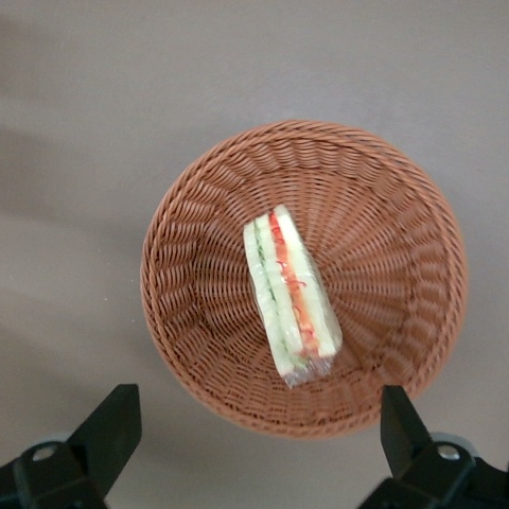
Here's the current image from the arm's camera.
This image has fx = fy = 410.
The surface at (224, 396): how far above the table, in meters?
0.046
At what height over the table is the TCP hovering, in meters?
0.264
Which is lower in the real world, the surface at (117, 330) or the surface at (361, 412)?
surface at (117, 330)
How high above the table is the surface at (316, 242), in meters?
0.019
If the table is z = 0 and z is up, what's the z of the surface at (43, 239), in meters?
0.000
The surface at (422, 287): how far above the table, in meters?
0.027
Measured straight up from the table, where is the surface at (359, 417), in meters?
0.056
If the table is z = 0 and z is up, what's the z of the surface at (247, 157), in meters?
0.041
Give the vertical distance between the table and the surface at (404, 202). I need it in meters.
0.034
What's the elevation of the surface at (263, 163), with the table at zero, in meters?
0.030
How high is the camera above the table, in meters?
0.416
